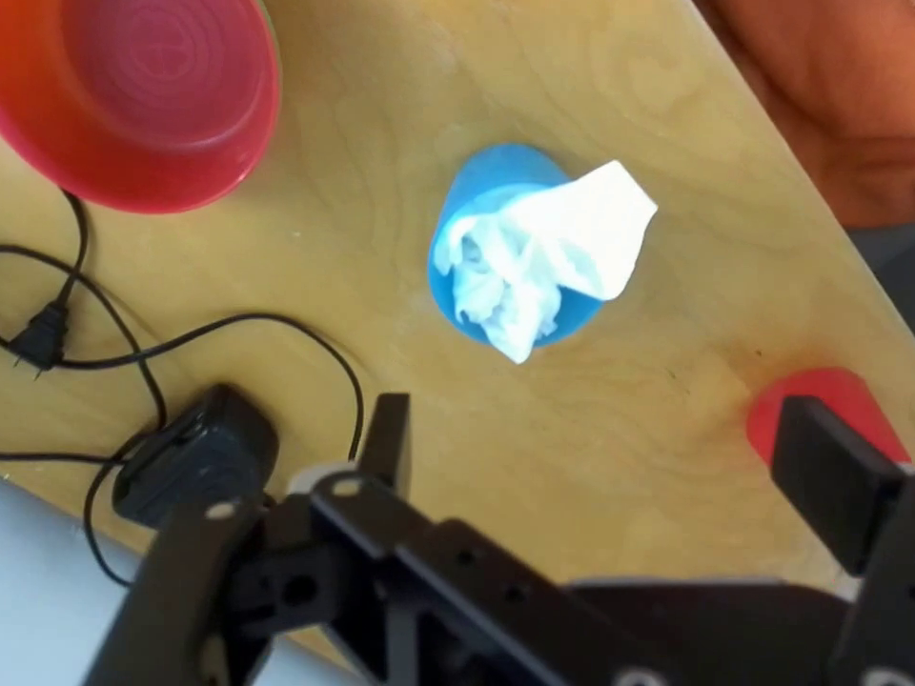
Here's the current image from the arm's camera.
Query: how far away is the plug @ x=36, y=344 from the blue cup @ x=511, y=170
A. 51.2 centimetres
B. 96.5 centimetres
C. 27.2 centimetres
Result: C.
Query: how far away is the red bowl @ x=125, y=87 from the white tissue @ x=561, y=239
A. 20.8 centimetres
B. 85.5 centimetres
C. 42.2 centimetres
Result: A.
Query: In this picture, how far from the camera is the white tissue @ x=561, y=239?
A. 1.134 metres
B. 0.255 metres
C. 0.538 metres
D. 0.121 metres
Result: B.
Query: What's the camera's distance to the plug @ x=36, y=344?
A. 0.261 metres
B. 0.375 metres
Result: B.
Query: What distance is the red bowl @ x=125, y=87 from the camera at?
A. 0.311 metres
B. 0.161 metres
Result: A.
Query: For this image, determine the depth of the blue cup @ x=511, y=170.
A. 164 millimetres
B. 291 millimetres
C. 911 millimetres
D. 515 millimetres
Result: B.
